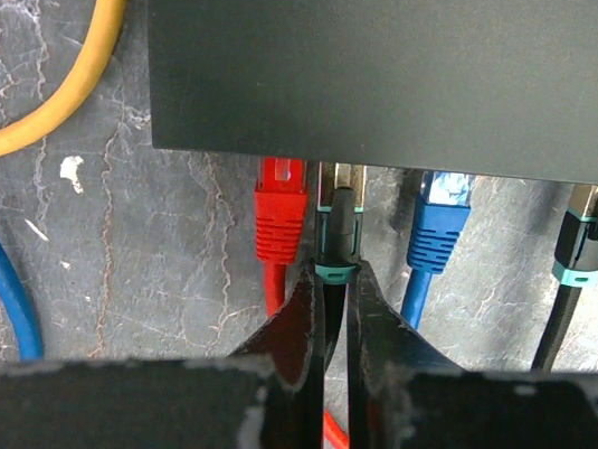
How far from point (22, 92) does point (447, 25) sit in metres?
0.10

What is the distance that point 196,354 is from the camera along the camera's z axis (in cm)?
16.8

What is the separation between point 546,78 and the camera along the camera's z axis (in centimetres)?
9.8

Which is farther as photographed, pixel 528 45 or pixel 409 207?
pixel 409 207

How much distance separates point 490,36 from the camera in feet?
0.31

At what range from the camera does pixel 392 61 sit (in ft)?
0.32

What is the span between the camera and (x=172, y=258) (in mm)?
151

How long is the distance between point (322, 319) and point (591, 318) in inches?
4.64

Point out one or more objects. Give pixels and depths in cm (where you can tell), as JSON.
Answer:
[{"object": "blue plug", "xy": [437, 224], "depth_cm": 12.6}, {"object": "red plug", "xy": [279, 213], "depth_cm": 12.5}, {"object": "teal band", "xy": [335, 273]}]

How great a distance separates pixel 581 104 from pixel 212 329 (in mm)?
126

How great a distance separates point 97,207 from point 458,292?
0.373 feet

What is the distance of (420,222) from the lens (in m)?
0.13

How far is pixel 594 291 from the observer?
157 mm

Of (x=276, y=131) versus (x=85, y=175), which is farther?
(x=85, y=175)

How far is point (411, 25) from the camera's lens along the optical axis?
0.311 ft

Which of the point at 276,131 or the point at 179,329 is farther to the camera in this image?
the point at 179,329

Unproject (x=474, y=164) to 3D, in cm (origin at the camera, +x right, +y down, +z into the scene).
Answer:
(4.0, -1.4, 10.7)

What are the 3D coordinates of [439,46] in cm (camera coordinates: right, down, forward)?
(2.9, -3.7, 9.6)
